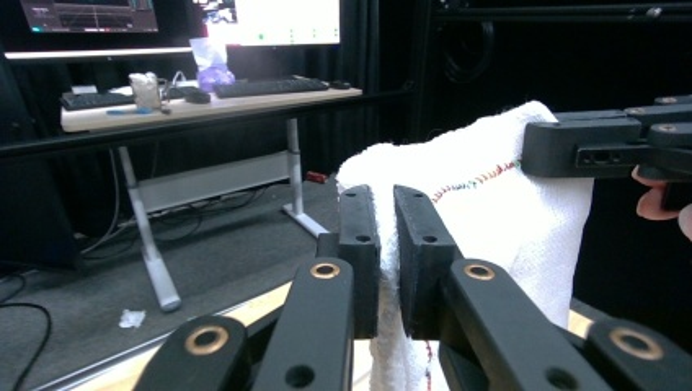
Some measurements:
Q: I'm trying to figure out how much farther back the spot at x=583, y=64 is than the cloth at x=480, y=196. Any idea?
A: 0.90 m
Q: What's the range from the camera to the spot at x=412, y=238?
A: 0.08 m
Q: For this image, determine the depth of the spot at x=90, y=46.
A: 1.24 m
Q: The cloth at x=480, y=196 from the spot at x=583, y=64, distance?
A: 1.17 m
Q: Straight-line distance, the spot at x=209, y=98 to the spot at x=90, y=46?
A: 0.48 m
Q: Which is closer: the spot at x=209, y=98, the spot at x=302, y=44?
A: The spot at x=209, y=98
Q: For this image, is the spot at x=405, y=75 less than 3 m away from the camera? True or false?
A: True
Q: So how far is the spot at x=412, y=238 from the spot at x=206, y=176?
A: 1.71 m
